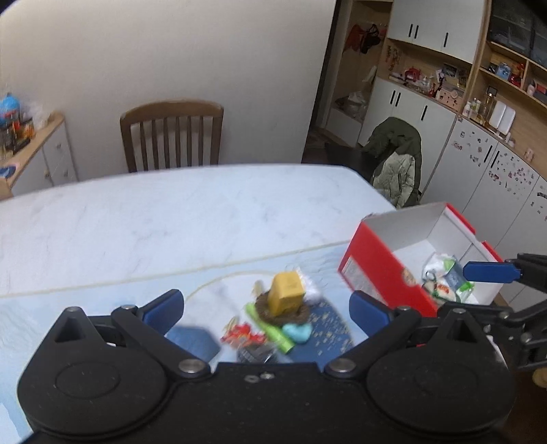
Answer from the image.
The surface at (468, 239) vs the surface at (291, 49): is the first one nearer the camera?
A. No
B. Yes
B.
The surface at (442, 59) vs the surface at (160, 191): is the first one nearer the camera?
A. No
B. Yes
A.
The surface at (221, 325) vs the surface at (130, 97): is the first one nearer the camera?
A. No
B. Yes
B.
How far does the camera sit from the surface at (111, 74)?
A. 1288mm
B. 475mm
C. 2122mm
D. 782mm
D.
